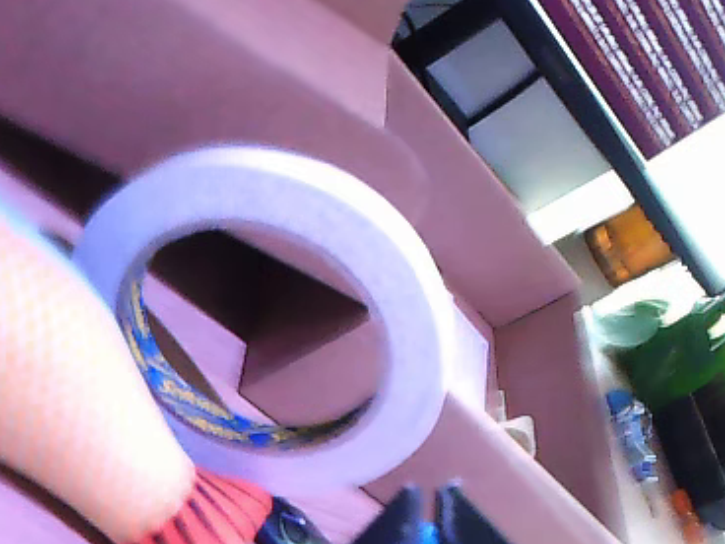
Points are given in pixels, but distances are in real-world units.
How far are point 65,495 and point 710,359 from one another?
67.7 cm

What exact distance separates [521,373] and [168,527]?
346mm

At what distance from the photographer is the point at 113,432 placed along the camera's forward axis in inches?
8.99

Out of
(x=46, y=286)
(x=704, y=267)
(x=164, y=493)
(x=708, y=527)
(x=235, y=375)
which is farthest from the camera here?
(x=708, y=527)

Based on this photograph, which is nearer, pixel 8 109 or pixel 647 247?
pixel 8 109

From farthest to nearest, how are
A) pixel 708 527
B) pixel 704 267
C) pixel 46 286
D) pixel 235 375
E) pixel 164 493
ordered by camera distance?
pixel 708 527
pixel 704 267
pixel 235 375
pixel 164 493
pixel 46 286

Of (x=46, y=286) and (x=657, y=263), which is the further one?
(x=657, y=263)

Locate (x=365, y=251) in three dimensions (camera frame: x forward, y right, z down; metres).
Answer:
(0.225, 0.001, -0.005)

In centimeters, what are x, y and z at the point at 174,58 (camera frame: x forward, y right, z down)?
(25.2, -5.1, -5.8)

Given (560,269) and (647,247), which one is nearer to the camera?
(560,269)

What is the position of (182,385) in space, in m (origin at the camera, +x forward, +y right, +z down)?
(0.286, -0.057, 0.036)

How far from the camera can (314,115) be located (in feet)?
0.851

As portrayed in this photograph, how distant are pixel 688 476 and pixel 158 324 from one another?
2.045ft

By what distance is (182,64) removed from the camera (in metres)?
0.253

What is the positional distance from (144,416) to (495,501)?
18.5 centimetres

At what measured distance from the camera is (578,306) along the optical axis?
21.92 inches

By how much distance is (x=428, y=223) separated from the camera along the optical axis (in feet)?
1.734

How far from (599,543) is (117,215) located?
0.266 metres

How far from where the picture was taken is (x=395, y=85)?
18.52 inches

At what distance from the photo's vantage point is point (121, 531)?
23.9cm

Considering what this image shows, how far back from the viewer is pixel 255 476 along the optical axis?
0.923 ft

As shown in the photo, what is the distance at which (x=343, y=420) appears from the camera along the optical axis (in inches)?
10.67

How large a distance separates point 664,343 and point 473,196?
379mm
